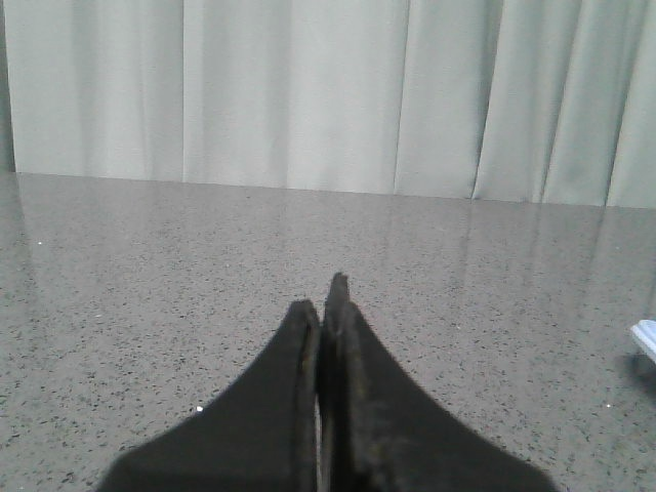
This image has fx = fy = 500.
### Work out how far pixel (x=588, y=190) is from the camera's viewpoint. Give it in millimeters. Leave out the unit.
756

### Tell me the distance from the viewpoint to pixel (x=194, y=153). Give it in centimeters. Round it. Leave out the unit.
75

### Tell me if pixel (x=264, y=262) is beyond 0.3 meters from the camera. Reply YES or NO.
YES

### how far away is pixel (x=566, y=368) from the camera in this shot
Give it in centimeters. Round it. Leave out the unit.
32

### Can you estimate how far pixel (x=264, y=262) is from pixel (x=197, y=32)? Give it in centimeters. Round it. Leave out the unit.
40

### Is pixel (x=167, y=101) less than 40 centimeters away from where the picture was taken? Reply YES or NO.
NO

